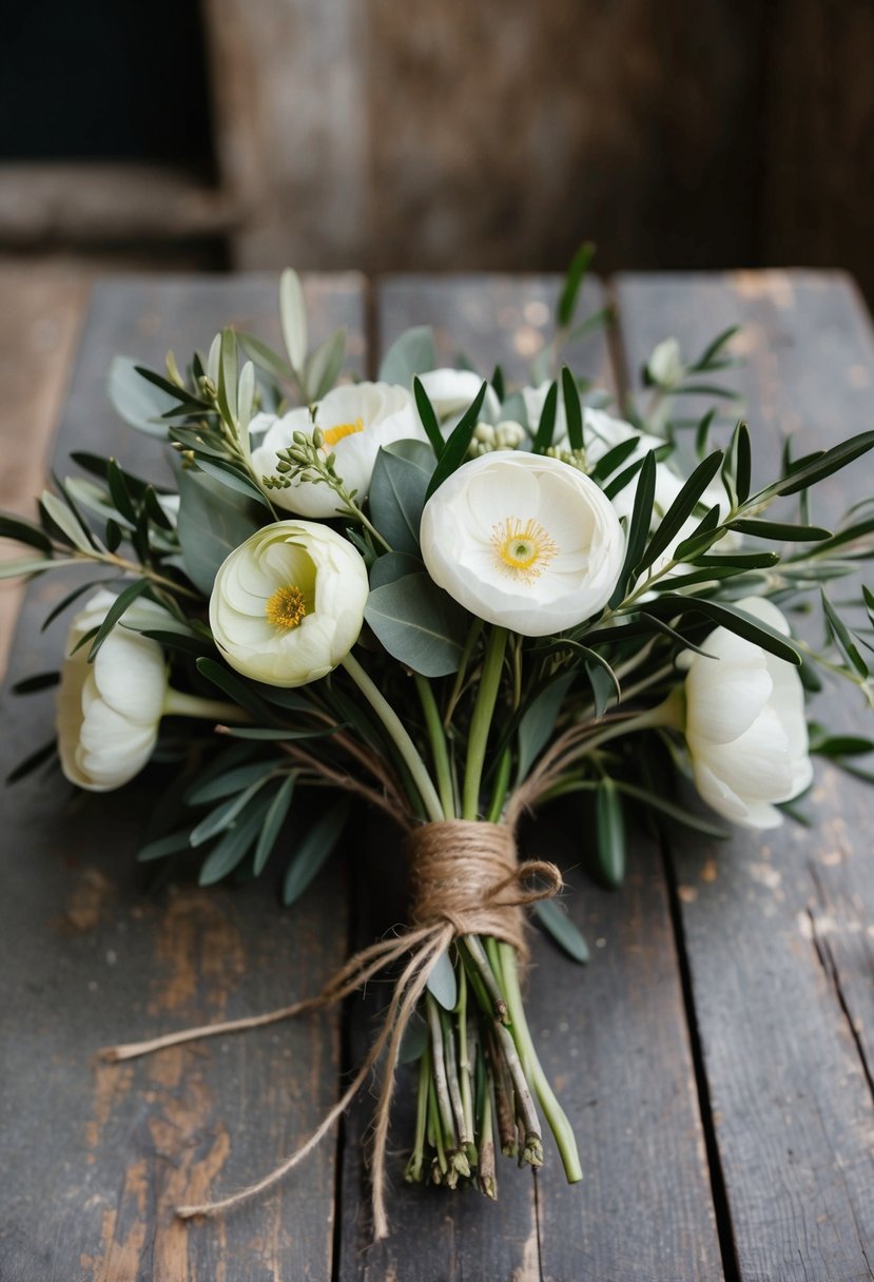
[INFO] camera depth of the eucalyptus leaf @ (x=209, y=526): 639 mm.
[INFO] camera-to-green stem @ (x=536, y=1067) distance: 623 mm.
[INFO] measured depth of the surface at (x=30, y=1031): 665 mm.
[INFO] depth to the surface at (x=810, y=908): 703 mm.
